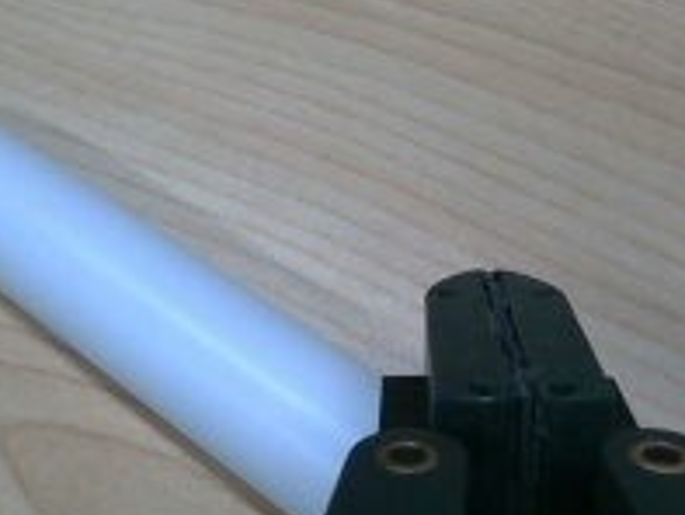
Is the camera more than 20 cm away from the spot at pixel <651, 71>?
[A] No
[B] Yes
[A] No
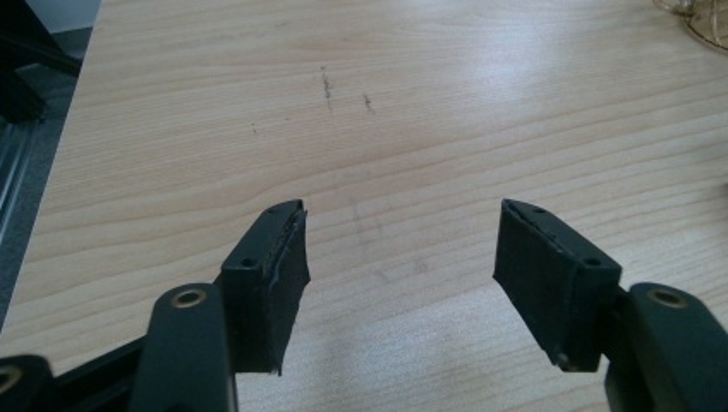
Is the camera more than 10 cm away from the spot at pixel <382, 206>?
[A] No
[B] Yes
[B] Yes
